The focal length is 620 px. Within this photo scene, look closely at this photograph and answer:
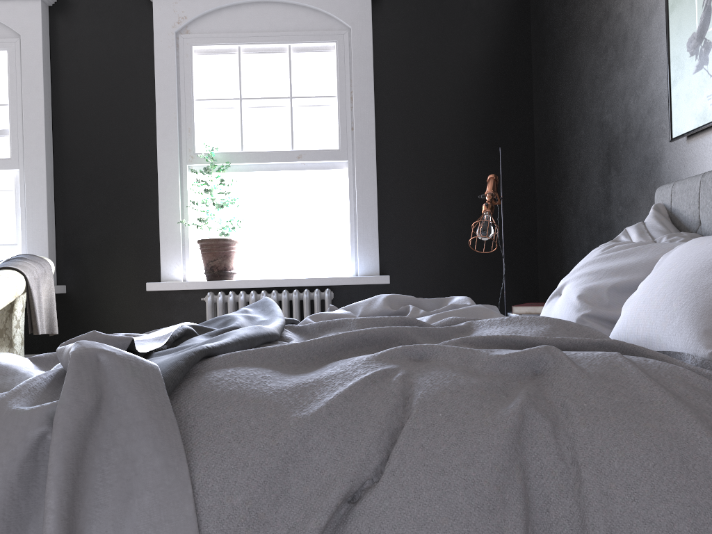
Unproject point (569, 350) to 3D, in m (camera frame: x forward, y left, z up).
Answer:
(1.65, -0.57, -0.19)

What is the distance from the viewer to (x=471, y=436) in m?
1.22

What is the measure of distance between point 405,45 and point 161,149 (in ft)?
7.45

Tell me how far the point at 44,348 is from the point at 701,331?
5186mm

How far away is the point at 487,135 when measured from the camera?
211 inches

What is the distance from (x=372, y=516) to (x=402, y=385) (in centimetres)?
31

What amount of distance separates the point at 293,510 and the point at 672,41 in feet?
9.70

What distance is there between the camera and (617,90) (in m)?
3.74

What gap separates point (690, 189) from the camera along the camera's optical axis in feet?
8.85

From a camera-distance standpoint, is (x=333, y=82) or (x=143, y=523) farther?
(x=333, y=82)

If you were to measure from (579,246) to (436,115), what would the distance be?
1.77 metres

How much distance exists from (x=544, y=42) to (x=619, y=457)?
4.61 m

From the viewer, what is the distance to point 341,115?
5238 mm

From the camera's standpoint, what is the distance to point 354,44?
521 cm

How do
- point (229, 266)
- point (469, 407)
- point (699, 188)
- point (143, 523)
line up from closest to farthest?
point (143, 523)
point (469, 407)
point (699, 188)
point (229, 266)

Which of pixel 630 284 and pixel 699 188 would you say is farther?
pixel 699 188

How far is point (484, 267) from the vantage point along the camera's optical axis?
5.36 m

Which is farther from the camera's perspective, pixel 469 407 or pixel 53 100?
pixel 53 100

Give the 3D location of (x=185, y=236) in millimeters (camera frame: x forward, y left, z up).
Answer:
(5219, 1439, 360)

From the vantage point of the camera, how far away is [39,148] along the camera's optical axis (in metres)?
5.17

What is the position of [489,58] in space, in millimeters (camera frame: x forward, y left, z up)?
(5371, -1166, 1928)

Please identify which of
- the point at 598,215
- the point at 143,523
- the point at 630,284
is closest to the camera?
the point at 143,523

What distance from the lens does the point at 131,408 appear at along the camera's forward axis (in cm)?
118
